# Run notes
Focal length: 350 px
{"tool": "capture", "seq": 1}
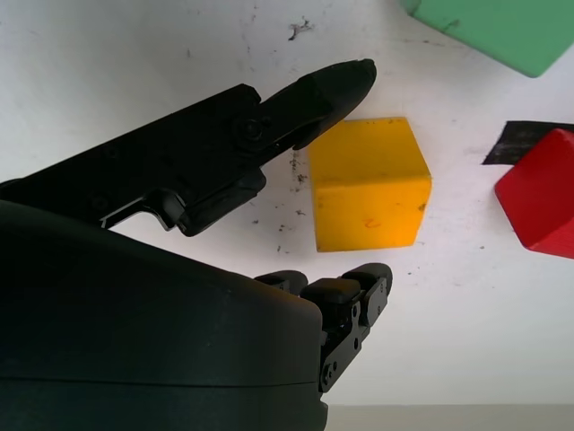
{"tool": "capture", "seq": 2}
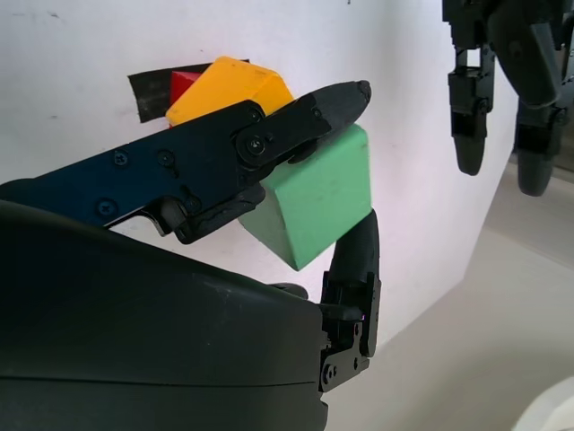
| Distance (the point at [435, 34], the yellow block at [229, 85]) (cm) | 30.8 |
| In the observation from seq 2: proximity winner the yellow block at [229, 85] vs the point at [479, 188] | yellow block at [229, 85] |
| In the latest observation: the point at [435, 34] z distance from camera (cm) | 37.5 |
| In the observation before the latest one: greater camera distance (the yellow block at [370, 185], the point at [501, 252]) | point at [501, 252] |
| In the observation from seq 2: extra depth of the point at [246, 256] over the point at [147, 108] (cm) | 11.1 |
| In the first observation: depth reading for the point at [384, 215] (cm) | 16.1 |
